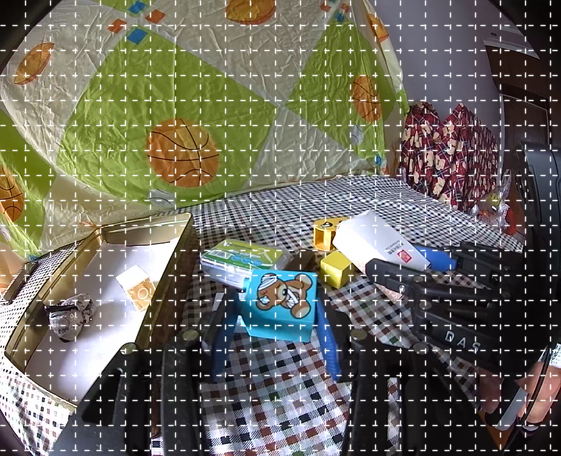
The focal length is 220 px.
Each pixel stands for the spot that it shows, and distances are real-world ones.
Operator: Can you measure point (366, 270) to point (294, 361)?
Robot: 8.9 cm
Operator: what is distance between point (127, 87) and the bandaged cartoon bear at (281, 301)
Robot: 47.4 cm
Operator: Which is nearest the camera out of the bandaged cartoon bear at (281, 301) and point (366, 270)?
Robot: The bandaged cartoon bear at (281, 301)
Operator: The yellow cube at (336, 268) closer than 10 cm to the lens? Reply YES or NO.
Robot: NO
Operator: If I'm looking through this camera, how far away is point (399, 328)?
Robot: 15.8 cm
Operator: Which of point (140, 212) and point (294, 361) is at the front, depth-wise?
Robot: Point (294, 361)
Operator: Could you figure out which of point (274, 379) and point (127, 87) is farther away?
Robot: Point (127, 87)
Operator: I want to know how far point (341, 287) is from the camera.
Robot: 21.5 cm
